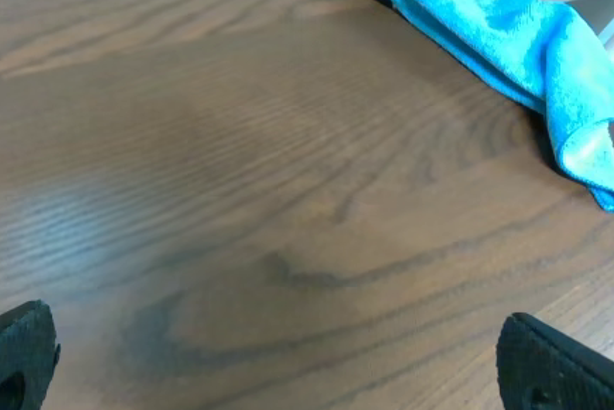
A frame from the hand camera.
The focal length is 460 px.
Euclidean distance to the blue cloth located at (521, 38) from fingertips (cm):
37
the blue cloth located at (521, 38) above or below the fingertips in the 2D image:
above
